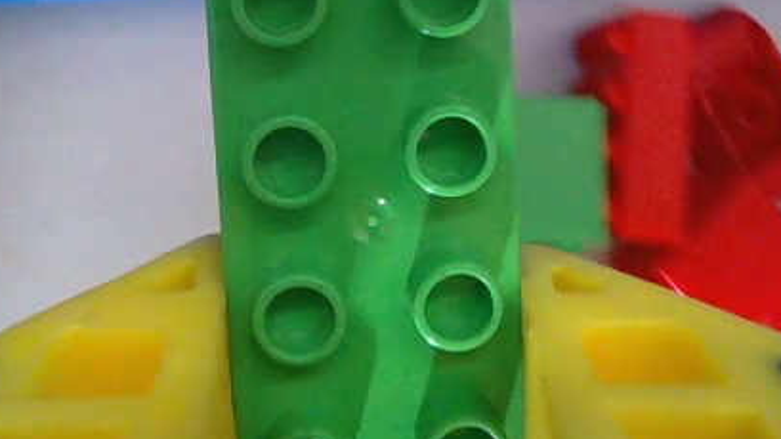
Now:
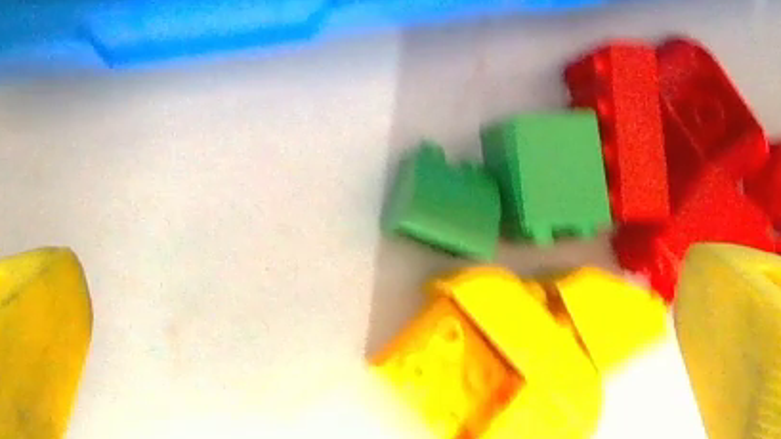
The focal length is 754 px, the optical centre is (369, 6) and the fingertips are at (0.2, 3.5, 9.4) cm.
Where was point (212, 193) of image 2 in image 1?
[117, 155]
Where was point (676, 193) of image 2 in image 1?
[698, 210]
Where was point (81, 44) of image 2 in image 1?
out of view
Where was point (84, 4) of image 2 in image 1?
out of view
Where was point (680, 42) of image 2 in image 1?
[728, 16]
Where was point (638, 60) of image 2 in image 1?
[667, 35]
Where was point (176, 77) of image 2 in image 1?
[78, 12]
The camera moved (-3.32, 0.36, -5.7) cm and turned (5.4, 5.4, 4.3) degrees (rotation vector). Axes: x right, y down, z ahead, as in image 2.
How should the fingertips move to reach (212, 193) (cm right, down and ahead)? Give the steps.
Same point in image 1: (117, 155)
Lens distortion: small
Without the rotation = (117, 155) rotated by (-5.4, -5.4, -4.3) degrees = (43, 260)
Shift in x = 43 - 212 = -169 px
Pixels from centre = 43 - 369 = -326 px
Depth = (focal length * move right - pixels from centre * move ahead) / shift = (754 * (-3.32) - (-326) * (-5.7)) / (-169) = (-2503.28 - 1858.2) / (-169) = -4361.48 / (-169) = 25.8 cm
Right of the camera = (x - centre x) * depth / focal length = (212 - 369) * 25.8 / 754 = -5.4 cm
Down from the camera = (y - centre y) * depth / focal length = (193 - 6) * 25.8 / 754 = 6.4 cm
From the fingertips = (right, down, depth) - fingertips = (-5.4, 6.4, 25.8) - (0.2, 3.5, 9.4) = (-5.6, 2.9, 16.4) cm
If I closed now, would that point be between the fingertips? no
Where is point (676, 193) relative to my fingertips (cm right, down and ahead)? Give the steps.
Same point in image 1: (698, 210)
Lens distortion: small
Without the rotation = (698, 210) rotated by (-5.4, -5.4, -4.3) degrees = (641, 257)
Shift in y = 257 - 193 = 64 px
Pixels from centre = 257 - 6 = 251 px
Depth = (focal length * move down - pixels from centre * move ahead) / shift = (754 * 0.36 - 251 * (-5.7)) / 64 = (271.44 - (-1430.7)) / 64 = 1702.14 / 64 = 26.6 cm
Right of the camera = (x - centre x) * depth / focal length = (676 - 369) * 26.6 / 754 = 10.8 cm
Down from the camera = (y - centre y) * depth / focal length = (193 - 6) * 26.6 / 754 = 6.6 cm
From the fingertips = (right, down, depth) - fingertips = (10.8, 6.6, 26.6) - (0.2, 3.5, 9.4) = (10.6, 3.1, 17.2) cm
If I closed now, would that point be between the fingertips? no
